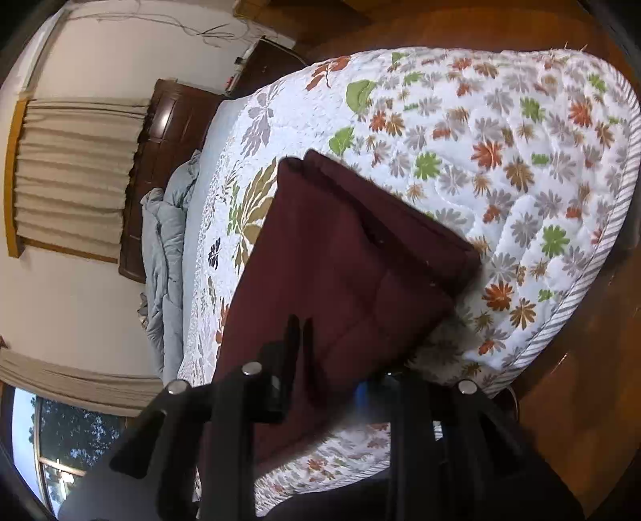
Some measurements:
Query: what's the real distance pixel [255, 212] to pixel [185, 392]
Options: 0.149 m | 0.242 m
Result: 0.242 m
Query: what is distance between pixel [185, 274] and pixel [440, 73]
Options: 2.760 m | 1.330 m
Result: 1.330 m
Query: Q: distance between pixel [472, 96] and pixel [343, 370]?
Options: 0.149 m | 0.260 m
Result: 0.149 m
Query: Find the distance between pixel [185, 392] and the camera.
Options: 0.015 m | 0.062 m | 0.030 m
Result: 0.062 m
